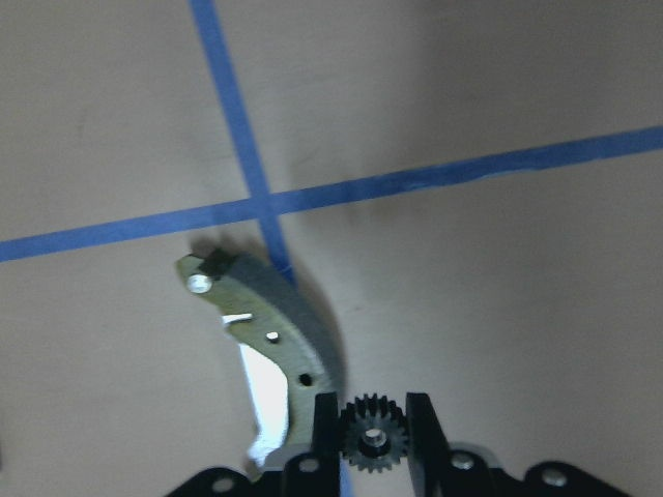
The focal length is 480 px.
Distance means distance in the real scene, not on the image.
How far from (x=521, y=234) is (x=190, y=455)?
0.202 metres

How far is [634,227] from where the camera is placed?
20.3 centimetres

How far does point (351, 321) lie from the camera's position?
22.2 cm

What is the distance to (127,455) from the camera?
25.9 cm

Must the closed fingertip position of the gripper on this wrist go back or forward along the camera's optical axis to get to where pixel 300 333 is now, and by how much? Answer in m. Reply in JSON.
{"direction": "forward", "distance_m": 0.046}

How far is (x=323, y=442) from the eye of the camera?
0.404 ft

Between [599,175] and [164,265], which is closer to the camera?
[599,175]

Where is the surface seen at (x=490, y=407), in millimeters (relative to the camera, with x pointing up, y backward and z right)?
(-77, -236, 77)

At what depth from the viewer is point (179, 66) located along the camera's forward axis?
19.1 centimetres

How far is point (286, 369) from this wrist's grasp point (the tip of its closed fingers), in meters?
0.064

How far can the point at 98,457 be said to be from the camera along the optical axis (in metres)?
0.260

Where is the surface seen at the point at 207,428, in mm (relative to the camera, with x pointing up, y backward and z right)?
(-92, -250, -66)

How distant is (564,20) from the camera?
0.585 feet

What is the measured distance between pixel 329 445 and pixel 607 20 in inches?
7.03

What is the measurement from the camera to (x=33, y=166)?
208 mm

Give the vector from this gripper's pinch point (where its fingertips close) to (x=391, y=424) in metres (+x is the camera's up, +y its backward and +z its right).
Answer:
(0.008, 0.025, 0.004)

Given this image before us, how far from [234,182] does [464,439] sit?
16.9 centimetres

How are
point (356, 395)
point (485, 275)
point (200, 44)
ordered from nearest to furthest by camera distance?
1. point (200, 44)
2. point (485, 275)
3. point (356, 395)

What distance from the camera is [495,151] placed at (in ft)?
0.642

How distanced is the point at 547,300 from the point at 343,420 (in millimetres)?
121

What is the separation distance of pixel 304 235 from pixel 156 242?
0.220 ft

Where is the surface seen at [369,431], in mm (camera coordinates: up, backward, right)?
(-51, -135, 10)

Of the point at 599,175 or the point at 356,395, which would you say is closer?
the point at 599,175

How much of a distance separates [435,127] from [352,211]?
0.158 feet

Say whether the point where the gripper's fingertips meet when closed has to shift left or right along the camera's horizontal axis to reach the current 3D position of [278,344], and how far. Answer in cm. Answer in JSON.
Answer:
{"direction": "left", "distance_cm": 3.7}

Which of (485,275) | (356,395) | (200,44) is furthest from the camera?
(356,395)
